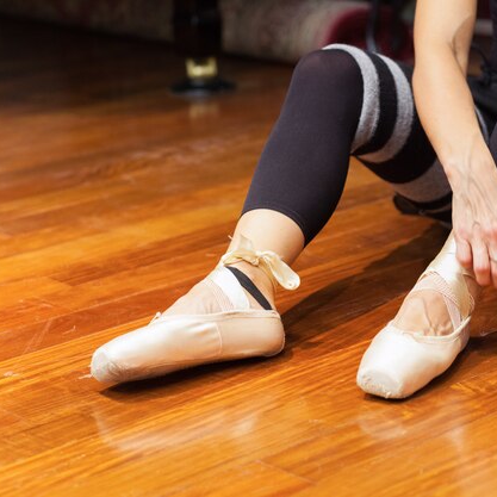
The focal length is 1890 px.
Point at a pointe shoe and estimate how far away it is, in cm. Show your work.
Location: (203, 328)
Edge pixels: (95, 378), (298, 278)
Size in pixels = √((298 - 95)² + (378 - 278)²) = 226 px
Actual size ≈ 25.0 cm
Distance from the camera = focal length · actual size / size in pixels = 1890 · 25.0 / 226 = 209.1 cm
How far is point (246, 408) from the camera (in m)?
2.04
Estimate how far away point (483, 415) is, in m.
2.02
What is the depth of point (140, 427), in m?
2.00
